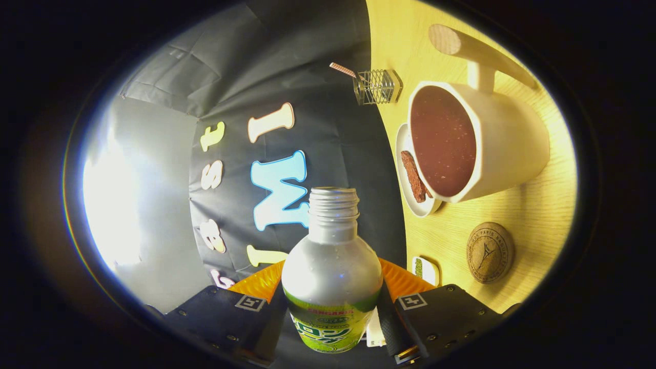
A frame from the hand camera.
more distant of the small white dish seen at (426, 268) / the small white plate seen at (410, 197): the small white plate
point (443, 175) camera distance: 3.5 inches
point (236, 291) range from camera: 2.8 inches
closest between point (274, 169) and the silver bottle seen at (332, 266): the silver bottle seen at (332, 266)
front-most of point (360, 160), point (315, 299): point (315, 299)
camera depth of point (263, 83): 28.6 inches
point (459, 266) depth estimate: 6.7 inches
